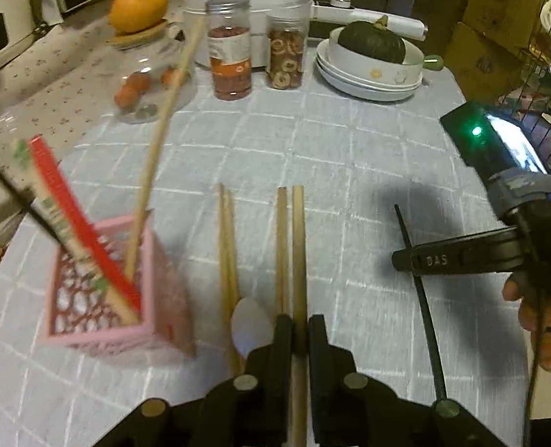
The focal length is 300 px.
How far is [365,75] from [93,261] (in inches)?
15.29

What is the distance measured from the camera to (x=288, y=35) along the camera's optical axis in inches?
13.89

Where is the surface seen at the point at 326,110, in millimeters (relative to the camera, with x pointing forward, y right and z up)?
(390, 68, 158)

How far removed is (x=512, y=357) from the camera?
0.198m

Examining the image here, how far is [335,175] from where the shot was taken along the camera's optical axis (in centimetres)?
32.0

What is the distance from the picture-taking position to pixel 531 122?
371 mm

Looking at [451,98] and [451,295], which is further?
[451,98]

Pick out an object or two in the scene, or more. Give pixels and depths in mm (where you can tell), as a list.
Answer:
- dark green squash (373,42): 342 mm
- round bench (361,148): 347 mm
- wooden chopstick (298,255)
- pink holder (100,306): 192 mm
- orange (138,1)
- white spoon (251,327): 213 mm

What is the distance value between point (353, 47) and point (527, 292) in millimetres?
369

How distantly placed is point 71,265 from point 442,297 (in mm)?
304

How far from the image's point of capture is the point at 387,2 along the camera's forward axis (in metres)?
0.541

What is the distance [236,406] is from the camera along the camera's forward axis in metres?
0.067

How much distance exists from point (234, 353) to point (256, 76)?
41.4 centimetres

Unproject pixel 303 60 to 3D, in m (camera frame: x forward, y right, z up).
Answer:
(0.392, 0.036, 0.242)

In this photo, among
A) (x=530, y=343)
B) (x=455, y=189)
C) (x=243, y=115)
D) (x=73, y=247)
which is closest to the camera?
(x=73, y=247)

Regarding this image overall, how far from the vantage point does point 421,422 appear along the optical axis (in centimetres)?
5.7

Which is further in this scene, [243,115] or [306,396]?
[243,115]

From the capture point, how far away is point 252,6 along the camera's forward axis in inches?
13.29
